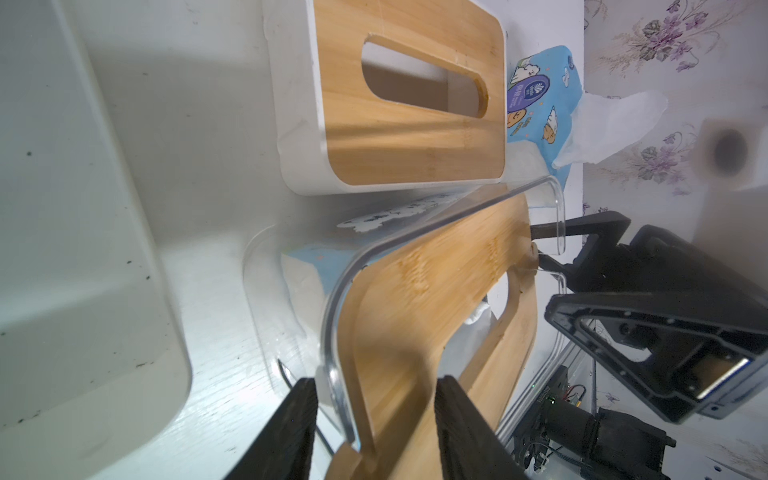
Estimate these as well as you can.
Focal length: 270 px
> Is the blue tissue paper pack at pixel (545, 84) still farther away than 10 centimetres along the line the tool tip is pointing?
Yep
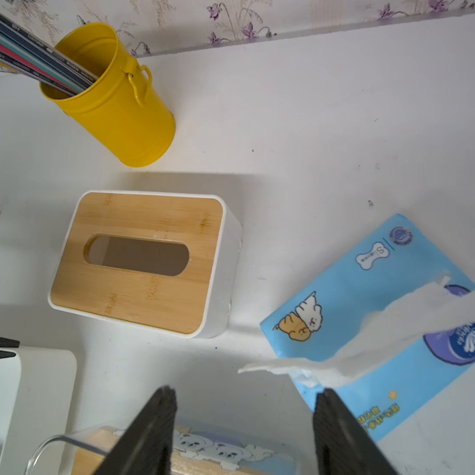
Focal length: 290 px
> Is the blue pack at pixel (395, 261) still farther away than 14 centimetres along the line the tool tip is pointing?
Nope
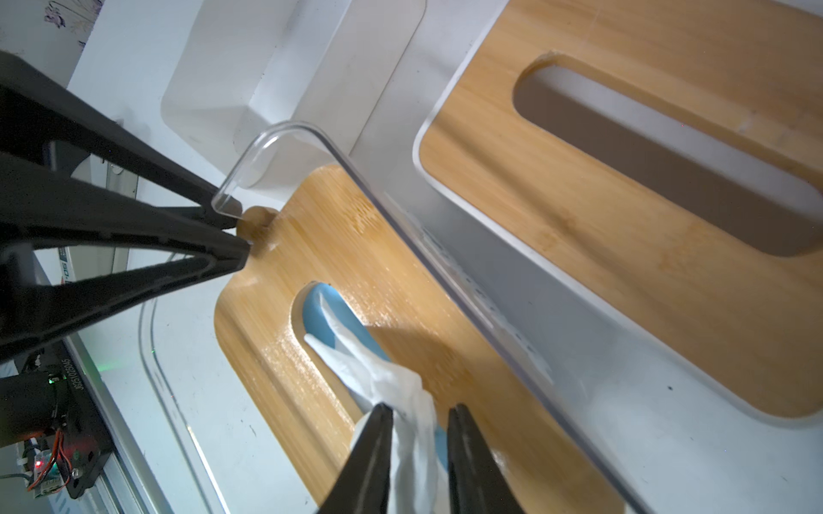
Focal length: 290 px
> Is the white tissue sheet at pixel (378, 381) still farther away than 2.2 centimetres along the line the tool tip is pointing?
Nope
